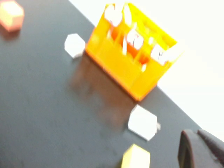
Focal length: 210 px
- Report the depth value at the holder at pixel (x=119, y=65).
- 53.1 cm.
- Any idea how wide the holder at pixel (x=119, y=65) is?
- Roughly 20.2 cm.
